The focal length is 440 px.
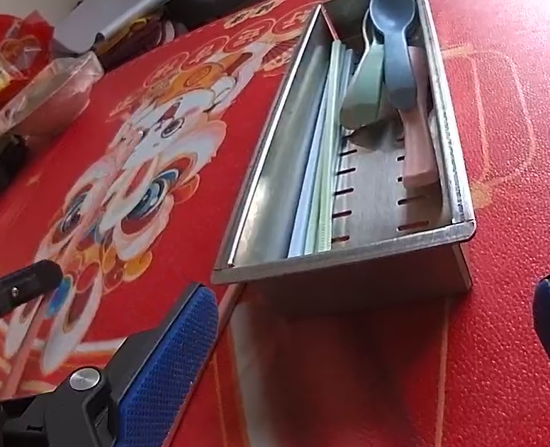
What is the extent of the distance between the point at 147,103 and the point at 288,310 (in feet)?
1.34

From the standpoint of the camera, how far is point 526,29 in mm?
242

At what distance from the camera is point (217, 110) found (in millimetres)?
380

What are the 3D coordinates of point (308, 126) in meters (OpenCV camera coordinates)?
(0.019, -0.057, 0.256)

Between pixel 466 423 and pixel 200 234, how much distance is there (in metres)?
0.19

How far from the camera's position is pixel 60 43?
974mm

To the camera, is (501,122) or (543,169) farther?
(501,122)

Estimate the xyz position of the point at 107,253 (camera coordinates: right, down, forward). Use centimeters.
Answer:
(-12.4, 2.4, 30.7)

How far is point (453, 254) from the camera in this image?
13.5cm

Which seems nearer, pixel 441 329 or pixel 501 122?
pixel 441 329

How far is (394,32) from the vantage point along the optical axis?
0.27 m

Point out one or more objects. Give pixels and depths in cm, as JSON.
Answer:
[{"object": "steel tray", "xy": [245, 198], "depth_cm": 18.9}]

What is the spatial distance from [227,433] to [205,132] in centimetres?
25.6

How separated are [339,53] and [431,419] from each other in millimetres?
270

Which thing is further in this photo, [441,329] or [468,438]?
[441,329]

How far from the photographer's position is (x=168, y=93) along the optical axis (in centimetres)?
49.3

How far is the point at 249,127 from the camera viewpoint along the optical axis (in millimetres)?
329

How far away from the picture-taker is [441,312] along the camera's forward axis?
0.15m
